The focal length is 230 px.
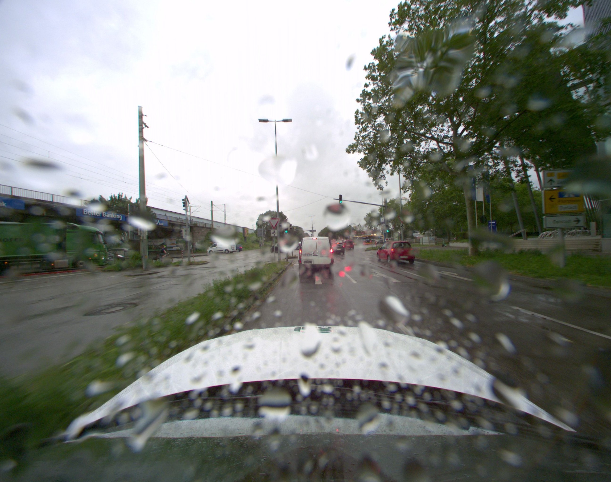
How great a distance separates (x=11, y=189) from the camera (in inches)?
812

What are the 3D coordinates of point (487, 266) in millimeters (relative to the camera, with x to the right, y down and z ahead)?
(8037, 1210, 10320)

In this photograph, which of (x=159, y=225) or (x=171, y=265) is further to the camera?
(x=159, y=225)

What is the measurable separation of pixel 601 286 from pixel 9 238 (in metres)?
31.9

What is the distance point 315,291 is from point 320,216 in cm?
345

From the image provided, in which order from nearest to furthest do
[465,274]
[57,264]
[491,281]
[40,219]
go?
[491,281] → [465,274] → [57,264] → [40,219]

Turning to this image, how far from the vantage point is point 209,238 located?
56.7 metres

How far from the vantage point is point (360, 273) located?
1047cm

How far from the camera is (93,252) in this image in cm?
1944

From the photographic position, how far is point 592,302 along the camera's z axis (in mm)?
5349

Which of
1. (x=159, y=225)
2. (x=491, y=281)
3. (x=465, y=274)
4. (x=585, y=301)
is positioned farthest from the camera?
(x=159, y=225)

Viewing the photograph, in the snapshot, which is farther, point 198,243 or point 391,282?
point 198,243

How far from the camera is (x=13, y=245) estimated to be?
16875 millimetres

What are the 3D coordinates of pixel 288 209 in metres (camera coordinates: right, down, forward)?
(-1.37, -1.92, 14.81)

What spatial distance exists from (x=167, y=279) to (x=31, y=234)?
9.81 metres

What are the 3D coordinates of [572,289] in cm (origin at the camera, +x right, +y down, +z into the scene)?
(768, 145, 668)

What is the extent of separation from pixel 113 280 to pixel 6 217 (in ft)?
77.9

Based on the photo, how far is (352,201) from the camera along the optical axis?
23601 mm

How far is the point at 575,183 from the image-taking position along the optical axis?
8780mm

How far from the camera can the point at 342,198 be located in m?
22.7

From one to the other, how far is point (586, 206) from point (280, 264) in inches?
533

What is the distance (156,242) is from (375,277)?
51044 mm

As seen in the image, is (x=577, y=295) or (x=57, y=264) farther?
(x=57, y=264)
